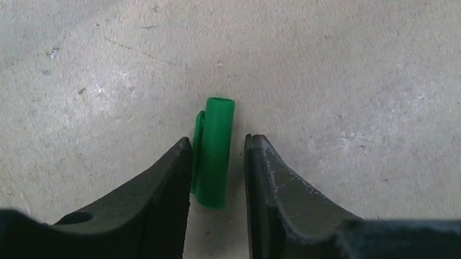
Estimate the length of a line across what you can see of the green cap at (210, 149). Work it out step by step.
Actual size ≈ 4.3 cm
Opposite edges: (205, 206), (216, 98)
Size in the image = √((216 − 205)² + (206 − 98)²) = 109 px
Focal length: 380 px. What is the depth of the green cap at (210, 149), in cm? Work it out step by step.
Depth = focal length × actual size / size in the image = 380 × 4.3 / 109 = 15.0 cm
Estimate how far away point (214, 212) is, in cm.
15.4
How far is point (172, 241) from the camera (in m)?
0.084
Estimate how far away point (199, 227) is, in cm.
15.5
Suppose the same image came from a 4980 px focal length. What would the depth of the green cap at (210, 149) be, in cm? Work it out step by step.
Depth = focal length × actual size / size in the image = 4980 × 4.3 / 109 = 196.5 cm
